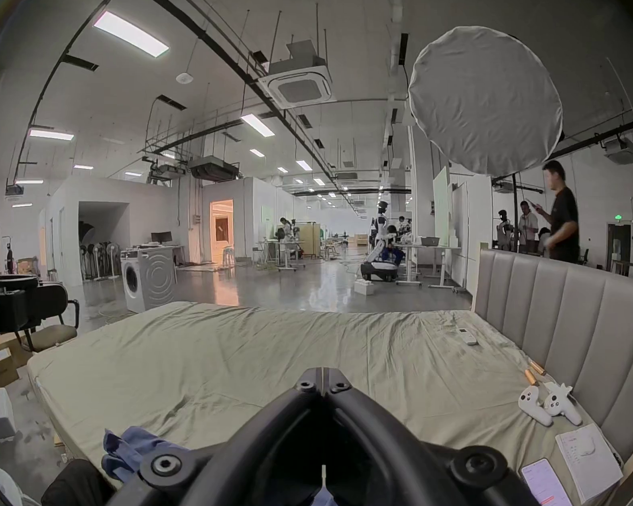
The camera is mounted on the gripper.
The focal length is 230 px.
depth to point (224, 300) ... 3.3 metres
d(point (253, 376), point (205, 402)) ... 0.2 metres
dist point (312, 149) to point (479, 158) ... 7.6 metres
